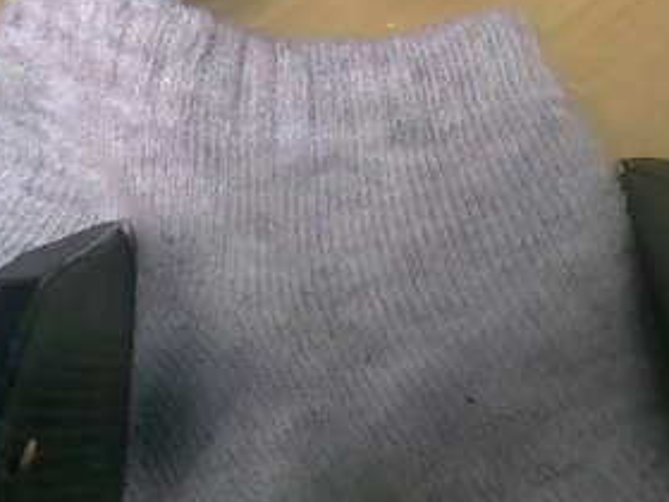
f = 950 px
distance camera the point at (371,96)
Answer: ~10.8 centimetres.
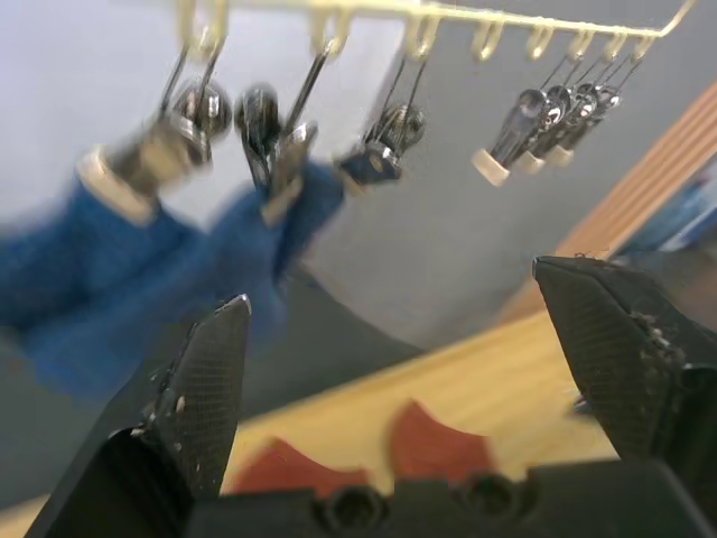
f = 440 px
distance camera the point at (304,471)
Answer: ~28.4 centimetres.
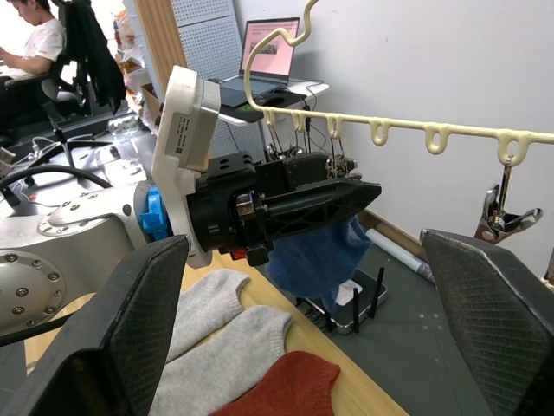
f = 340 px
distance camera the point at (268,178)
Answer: ~22.2 centimetres.
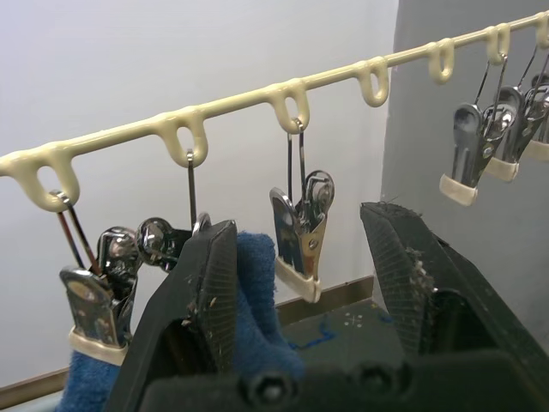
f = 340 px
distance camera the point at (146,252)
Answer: ~11.8 centimetres.
